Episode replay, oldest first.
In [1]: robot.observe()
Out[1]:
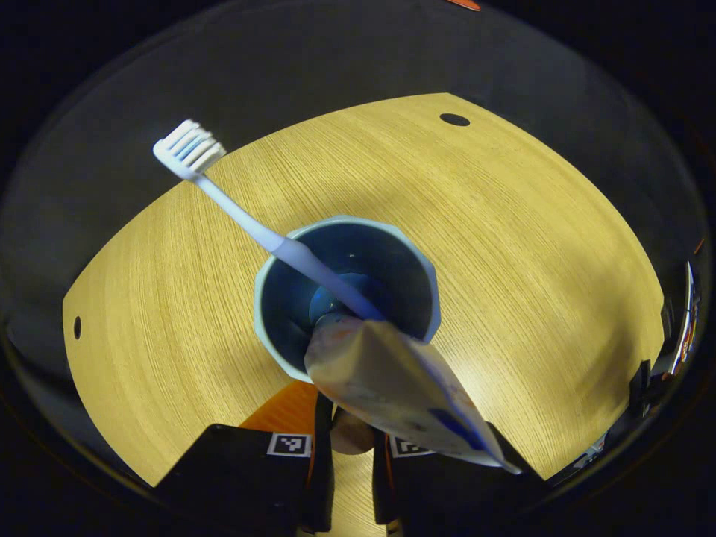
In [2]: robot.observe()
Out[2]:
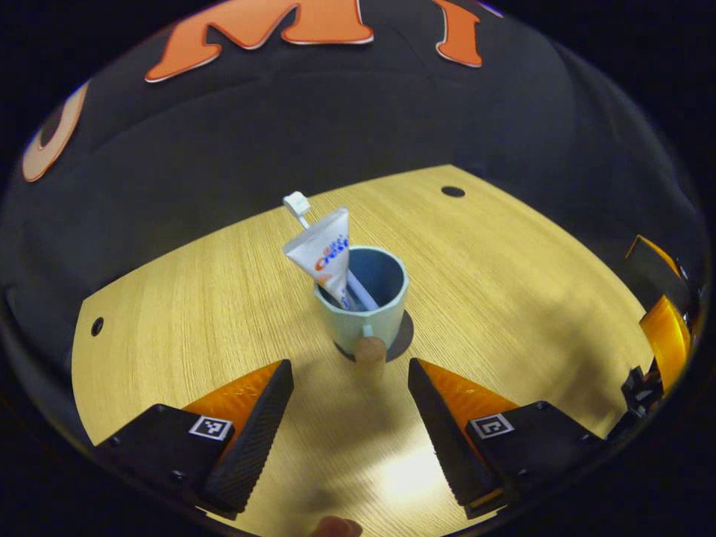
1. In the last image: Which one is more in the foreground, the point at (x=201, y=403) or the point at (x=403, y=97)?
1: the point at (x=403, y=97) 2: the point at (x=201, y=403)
2: the point at (x=201, y=403)
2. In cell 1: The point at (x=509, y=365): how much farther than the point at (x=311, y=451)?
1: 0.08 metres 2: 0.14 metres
2: 0.14 metres
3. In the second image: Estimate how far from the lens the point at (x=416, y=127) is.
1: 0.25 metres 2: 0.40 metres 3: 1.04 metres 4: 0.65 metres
2: 0.40 metres
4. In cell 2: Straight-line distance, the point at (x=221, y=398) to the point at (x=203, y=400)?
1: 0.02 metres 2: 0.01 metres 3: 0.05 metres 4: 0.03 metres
2: 0.01 metres
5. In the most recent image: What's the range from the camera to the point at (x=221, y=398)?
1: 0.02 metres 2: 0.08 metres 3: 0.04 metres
2: 0.08 metres
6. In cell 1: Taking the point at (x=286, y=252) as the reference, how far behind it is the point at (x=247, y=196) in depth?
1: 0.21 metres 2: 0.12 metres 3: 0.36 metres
1: 0.21 metres
